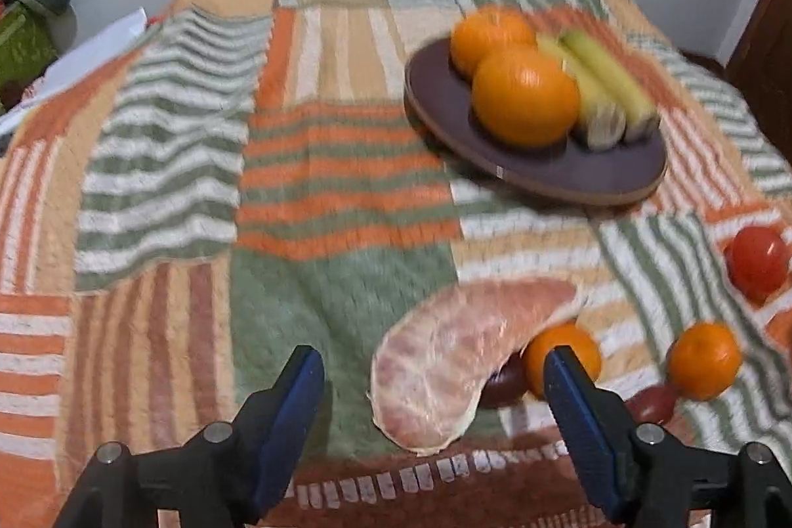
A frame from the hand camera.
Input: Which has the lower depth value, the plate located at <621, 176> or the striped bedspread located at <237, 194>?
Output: striped bedspread
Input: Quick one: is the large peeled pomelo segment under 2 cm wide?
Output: no
